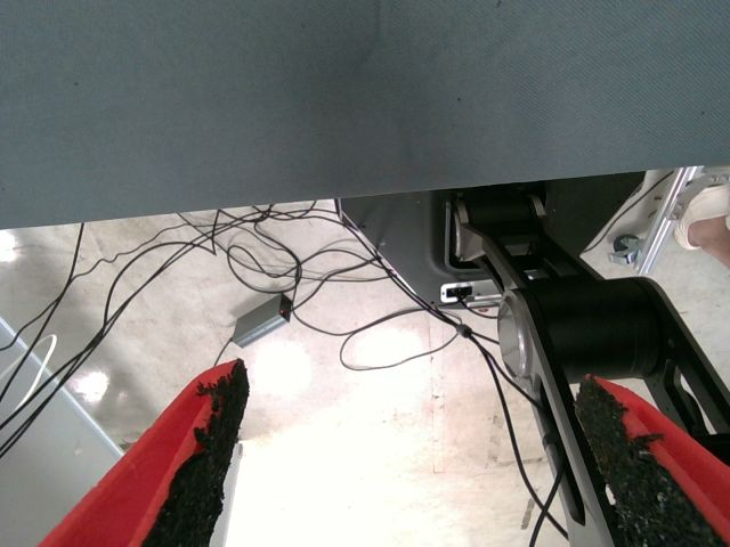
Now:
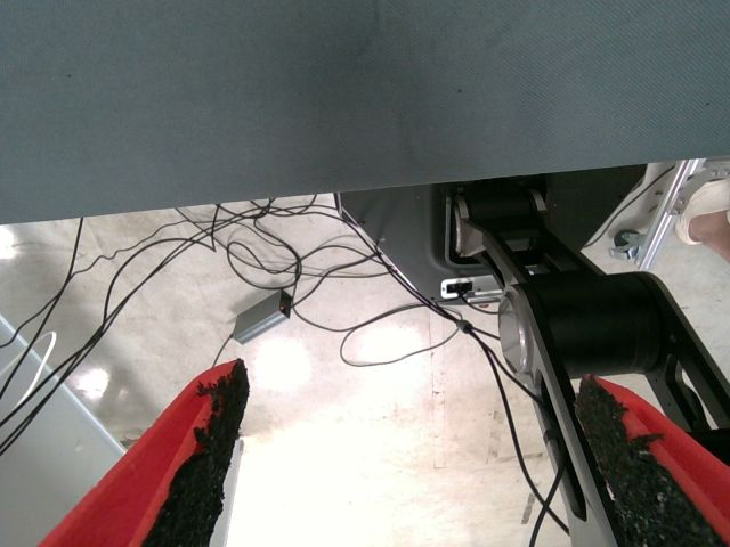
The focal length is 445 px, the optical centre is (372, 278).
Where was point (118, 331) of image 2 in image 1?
[118, 334]
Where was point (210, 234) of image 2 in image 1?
[210, 237]
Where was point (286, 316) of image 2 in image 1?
[286, 319]
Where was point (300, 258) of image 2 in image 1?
[300, 261]
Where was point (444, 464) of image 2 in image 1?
[443, 468]
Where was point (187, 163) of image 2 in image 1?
[190, 169]
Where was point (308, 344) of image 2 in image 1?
[308, 348]
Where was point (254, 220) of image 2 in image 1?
[255, 224]
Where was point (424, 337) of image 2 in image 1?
[424, 342]
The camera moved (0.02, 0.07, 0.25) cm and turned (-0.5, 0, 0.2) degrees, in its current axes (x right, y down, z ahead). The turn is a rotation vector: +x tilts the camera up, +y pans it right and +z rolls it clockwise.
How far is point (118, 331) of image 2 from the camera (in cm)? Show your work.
Match in image 1: (118, 334)
Lens distortion: small
Corrected for the turn = (118, 334) rotated by (0.5, 0, -0.2) degrees = (118, 331)
Shift in x = 118 − 118 = 0 px, too small to triangulate
Depth by eye ≈ 150.9 cm
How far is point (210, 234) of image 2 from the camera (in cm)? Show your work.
Match in image 1: (210, 237)
Lens distortion: small
Corrected for the turn = (210, 237) rotated by (0.5, 0, -0.2) degrees = (210, 234)
Shift in x = 210 − 210 = 0 px, too small to triangulate
Depth by eye ≈ 126.0 cm
